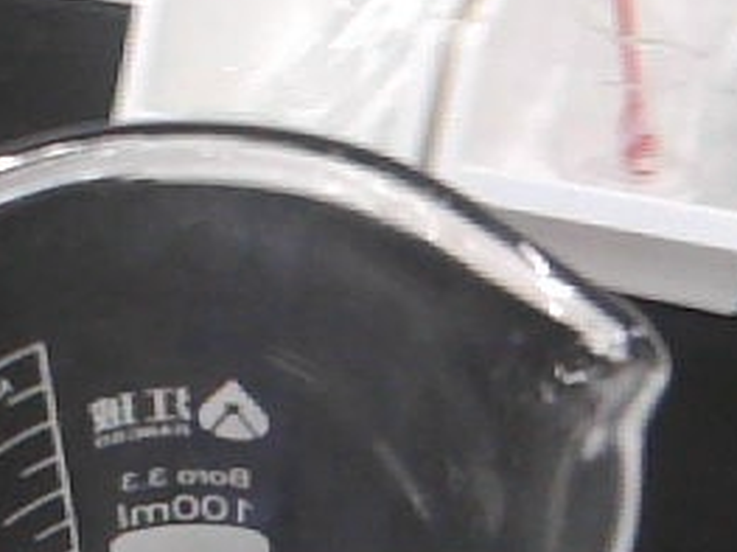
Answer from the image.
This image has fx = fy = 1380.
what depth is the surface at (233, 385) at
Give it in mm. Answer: 125 mm
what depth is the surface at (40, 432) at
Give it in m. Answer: 0.12 m
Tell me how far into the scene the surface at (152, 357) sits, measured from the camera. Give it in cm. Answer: 12 cm
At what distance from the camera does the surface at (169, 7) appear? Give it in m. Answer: 0.70 m
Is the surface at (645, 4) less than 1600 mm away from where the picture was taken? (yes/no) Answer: Yes
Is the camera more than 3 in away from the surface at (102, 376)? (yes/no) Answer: Yes
